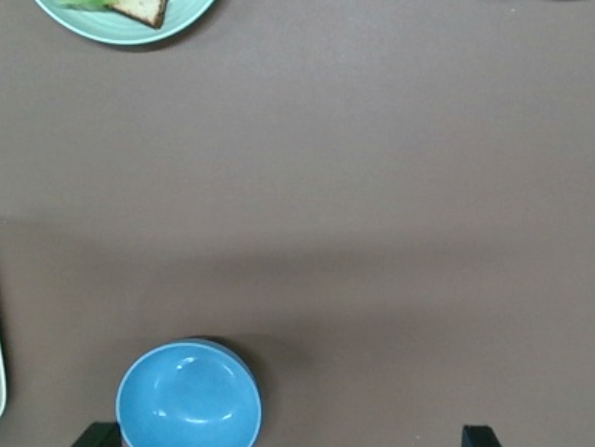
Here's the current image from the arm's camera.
3D dist the spot at pixel (36, 324) to the spot at pixel (184, 170) (centimetres)	22.2
3D dist the spot at pixel (393, 388) to the spot at pixel (414, 364) (centimetres)	3.3
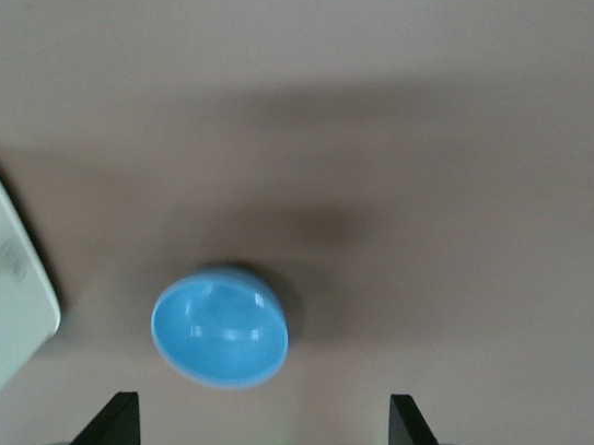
3D dist the spot at pixel (10, 315) to the spot at pixel (447, 79) (centimetres)	44.4
3D dist the spot at pixel (335, 279) to the spot at pixel (243, 352) (centimetres)	13.2
